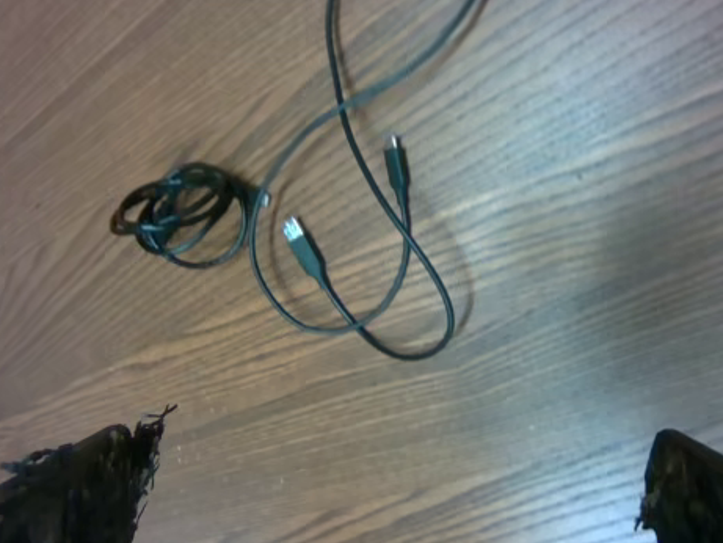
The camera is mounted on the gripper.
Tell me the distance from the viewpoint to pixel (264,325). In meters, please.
around 0.370 meters
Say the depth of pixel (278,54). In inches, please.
around 12.9 inches
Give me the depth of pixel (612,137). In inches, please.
around 10.0 inches
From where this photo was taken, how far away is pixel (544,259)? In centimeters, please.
around 27.9 centimeters
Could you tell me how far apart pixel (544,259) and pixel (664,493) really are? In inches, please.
around 8.0 inches
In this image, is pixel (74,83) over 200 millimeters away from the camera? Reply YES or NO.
YES
